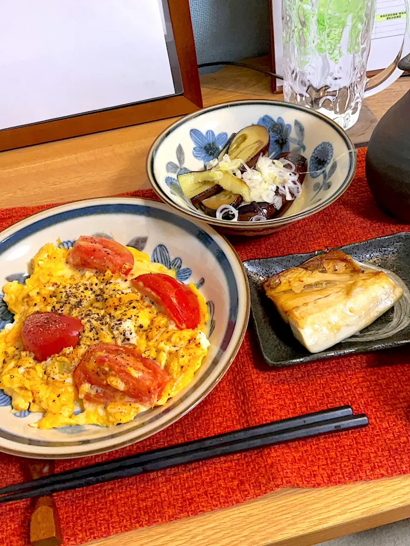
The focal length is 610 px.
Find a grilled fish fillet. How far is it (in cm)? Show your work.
Position in the image: (330, 298)
Endpoints: (274, 303), (402, 292)
Apparent span = √((402 - 274)² + (303 - 292)²) = 128 px
True span ≈ 8.6 cm
Distance = focal length × true span / apparent span = 610 × 8.6 / 128 = 41.0 cm
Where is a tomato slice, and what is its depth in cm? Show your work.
Position in the image: (119, 374)
Endpoints: (78, 366), (165, 384)
Apparent span = √((165 - 78)² + (384 - 366)²) = 89 px
True span ≈ 5.6 cm
Distance = focal length × true span / apparent span = 610 × 5.6 / 89 = 38.4 cm
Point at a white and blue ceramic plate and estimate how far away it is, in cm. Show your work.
Position in the image: (284, 138)
Endpoints: (148, 154), (355, 156)
Apparent span = √((355 - 148)² + (156 - 154)²) = 207 px
True span ≈ 16.9 cm
Distance = focal length × true span / apparent span = 610 × 16.9 / 207 = 49.8 cm
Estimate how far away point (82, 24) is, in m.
0.553
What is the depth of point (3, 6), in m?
0.529
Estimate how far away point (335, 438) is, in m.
0.377
